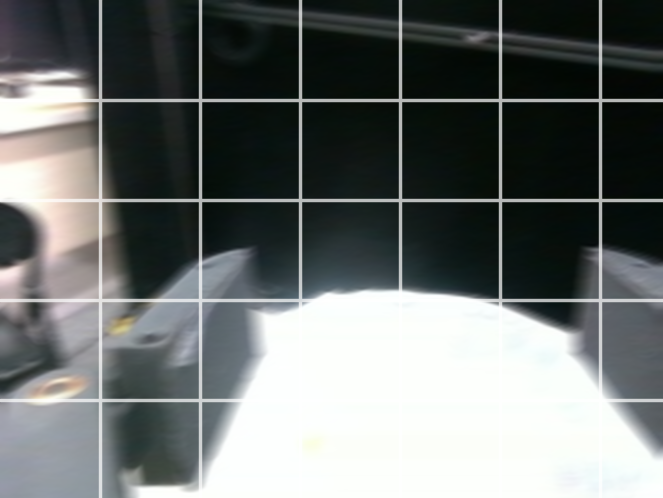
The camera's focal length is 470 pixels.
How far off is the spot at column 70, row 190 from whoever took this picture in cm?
177
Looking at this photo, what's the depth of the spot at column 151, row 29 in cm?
138
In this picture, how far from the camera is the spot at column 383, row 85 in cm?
127
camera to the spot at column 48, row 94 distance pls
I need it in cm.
166
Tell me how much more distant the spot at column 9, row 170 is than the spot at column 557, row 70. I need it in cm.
50
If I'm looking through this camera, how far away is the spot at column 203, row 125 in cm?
164
